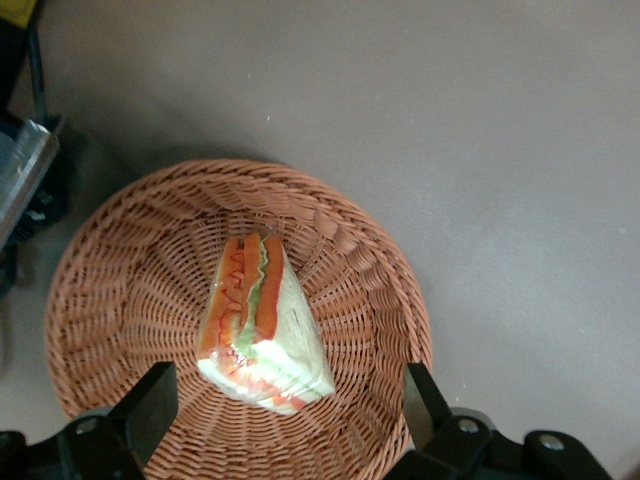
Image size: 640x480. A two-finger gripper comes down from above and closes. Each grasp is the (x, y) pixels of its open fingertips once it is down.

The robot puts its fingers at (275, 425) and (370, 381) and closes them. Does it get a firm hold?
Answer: No

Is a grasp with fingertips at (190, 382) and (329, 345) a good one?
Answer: Yes

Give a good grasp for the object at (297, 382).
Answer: [[198, 387], [316, 326]]

